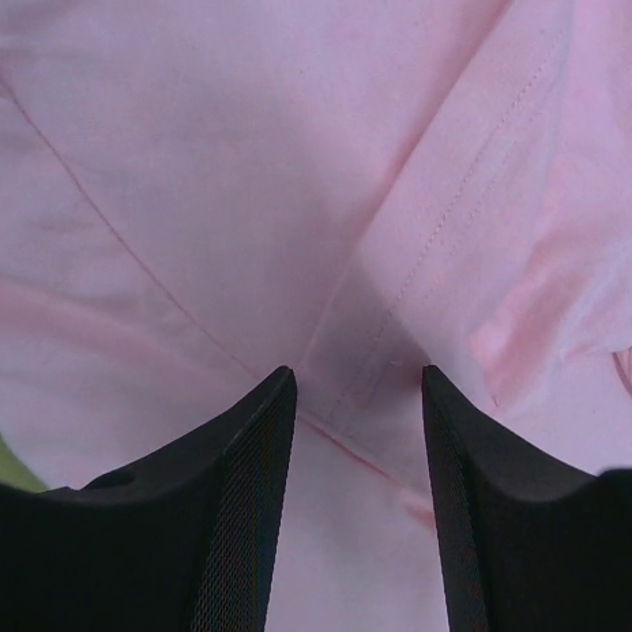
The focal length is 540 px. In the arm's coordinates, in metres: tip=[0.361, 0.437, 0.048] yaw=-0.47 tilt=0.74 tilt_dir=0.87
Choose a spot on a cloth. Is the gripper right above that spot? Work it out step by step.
Cloth: at (211, 181)
Where the gripper would land: (348, 364)
Error right in the picture ≈ -0.037 m
Error up in the picture ≈ 0.054 m
Picture right, in the arm's axes = (cos(yaw), sin(yaw)) = (cos(-0.47), sin(-0.47)) = (0.892, -0.453)
Picture up, in the arm's axes = (-sin(yaw), cos(yaw)) = (0.453, 0.892)
Move = error right · picture right + error up · picture up = -0.037 · (0.892, -0.453) + 0.054 · (0.453, 0.892) = (-0.009, 0.065) m
New position = tip + move = (0.361, 0.437) + (-0.009, 0.065) = (0.352, 0.502) m
Distance to move = √((-0.009)² + 0.065²) = 0.066 m
Lined up (within 0.02 m)? 0.066 ≥ 0.02, so no
